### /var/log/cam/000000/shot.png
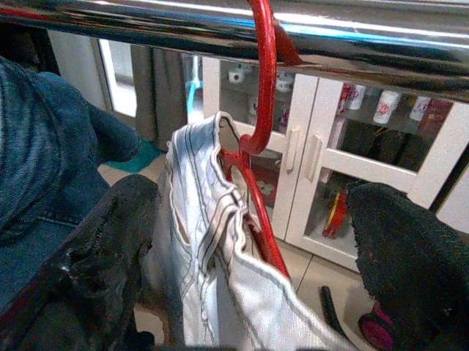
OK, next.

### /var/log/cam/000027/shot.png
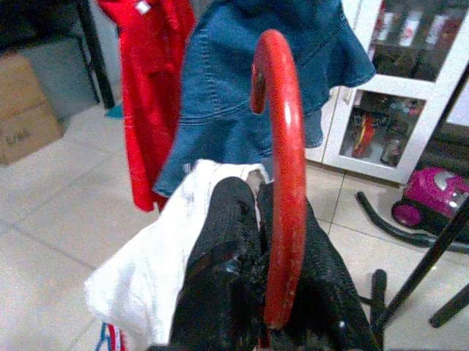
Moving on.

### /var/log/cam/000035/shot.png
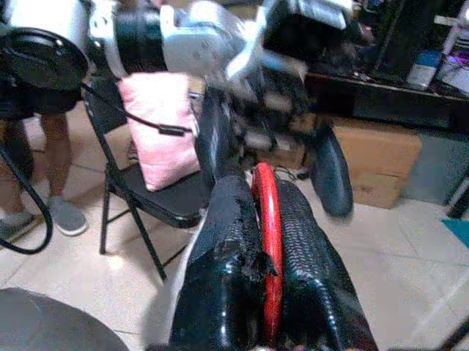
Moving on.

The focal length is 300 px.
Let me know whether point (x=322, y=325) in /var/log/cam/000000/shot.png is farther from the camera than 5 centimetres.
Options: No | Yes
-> Yes
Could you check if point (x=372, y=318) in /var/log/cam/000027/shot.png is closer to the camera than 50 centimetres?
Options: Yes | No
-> No
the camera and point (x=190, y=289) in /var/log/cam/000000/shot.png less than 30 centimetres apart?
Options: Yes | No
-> Yes
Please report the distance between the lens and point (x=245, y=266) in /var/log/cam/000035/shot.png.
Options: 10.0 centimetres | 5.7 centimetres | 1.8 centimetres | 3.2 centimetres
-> 5.7 centimetres
